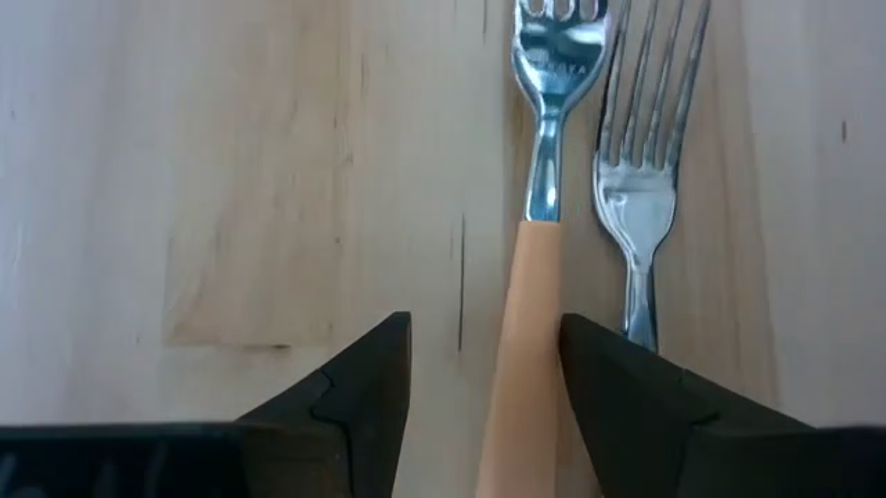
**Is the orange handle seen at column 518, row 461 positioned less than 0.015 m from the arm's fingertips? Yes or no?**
no

